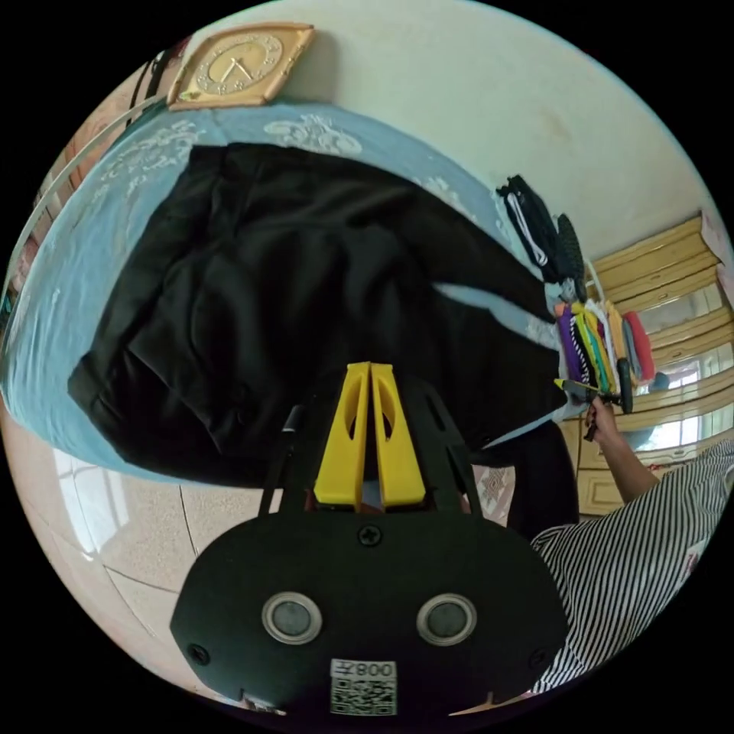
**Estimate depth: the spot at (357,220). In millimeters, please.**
274mm

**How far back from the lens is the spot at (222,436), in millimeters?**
170mm

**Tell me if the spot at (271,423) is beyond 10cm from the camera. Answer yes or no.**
yes

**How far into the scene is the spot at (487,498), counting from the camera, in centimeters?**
106.5cm

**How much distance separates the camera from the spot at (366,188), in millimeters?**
322mm

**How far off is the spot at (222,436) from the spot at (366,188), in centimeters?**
46.2cm

